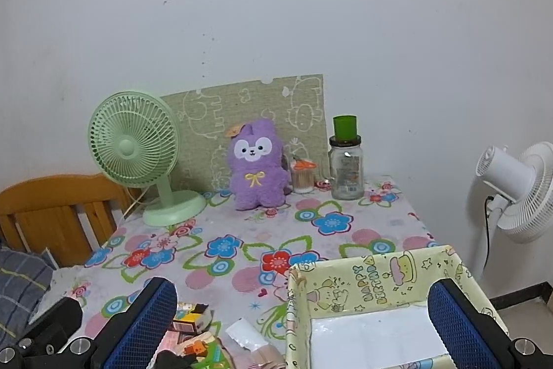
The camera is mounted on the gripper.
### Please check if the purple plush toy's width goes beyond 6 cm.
yes

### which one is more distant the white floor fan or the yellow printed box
the white floor fan

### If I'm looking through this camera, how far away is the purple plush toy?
68.7 cm

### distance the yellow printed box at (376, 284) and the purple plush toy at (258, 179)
41.4 cm

